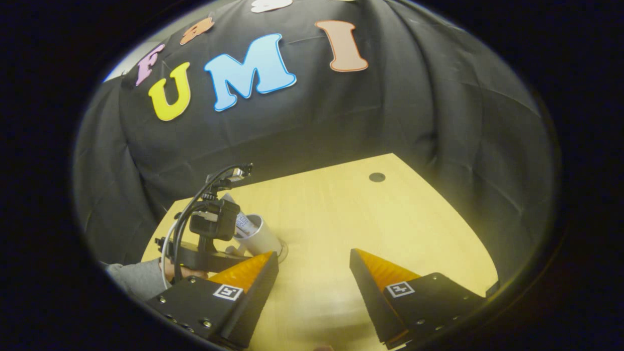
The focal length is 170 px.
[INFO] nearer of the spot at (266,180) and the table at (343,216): the table at (343,216)
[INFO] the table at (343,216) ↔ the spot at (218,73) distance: 77.3 centimetres
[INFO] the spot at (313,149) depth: 64.2 centimetres
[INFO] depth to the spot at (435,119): 49.6 centimetres
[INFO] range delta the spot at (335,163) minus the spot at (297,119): 10.2 centimetres
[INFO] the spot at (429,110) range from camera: 48.9 centimetres
